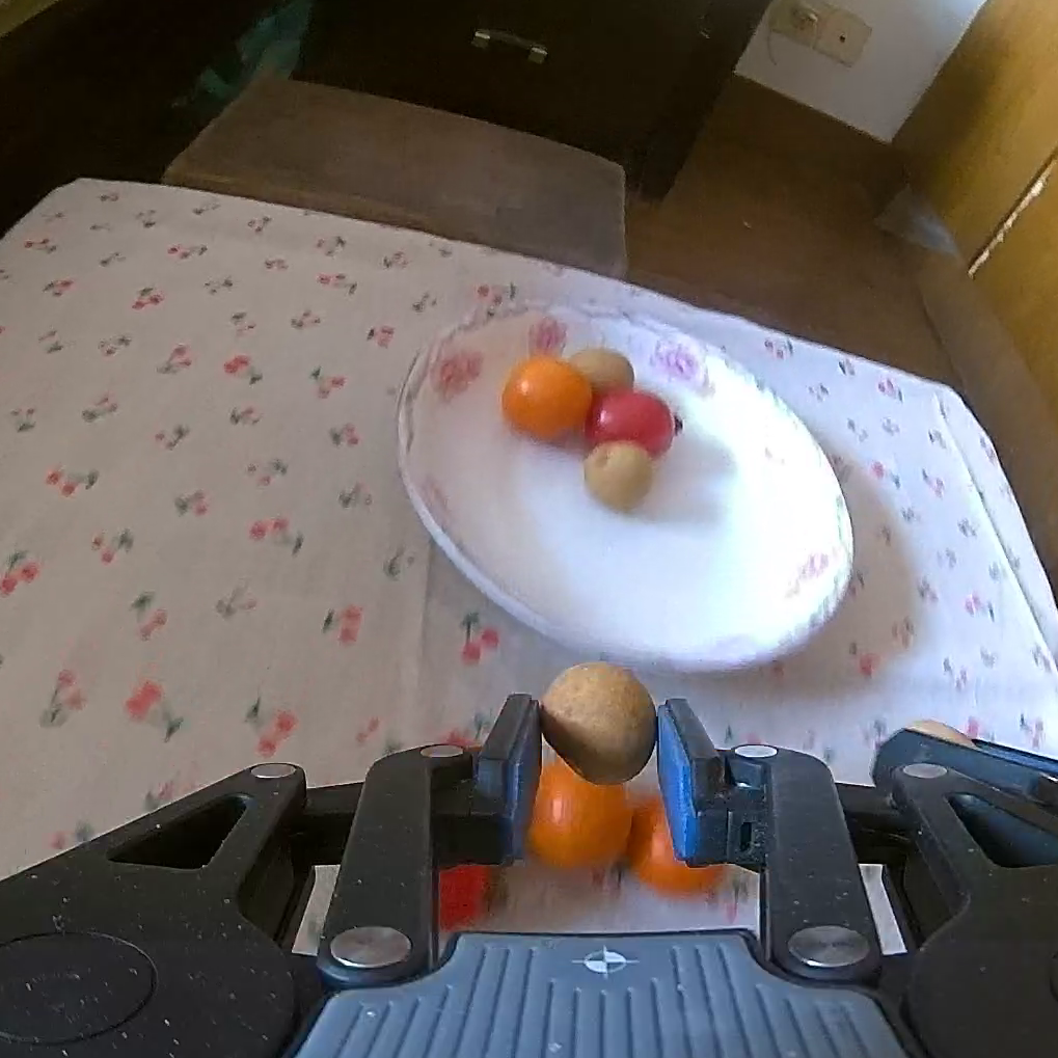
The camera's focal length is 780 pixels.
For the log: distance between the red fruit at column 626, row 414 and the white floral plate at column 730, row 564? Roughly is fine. Close to 7 cm.
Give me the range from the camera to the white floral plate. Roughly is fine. It's roughly 31 cm from the lens.
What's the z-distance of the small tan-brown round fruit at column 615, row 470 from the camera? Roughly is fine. I'd estimate 29 cm.
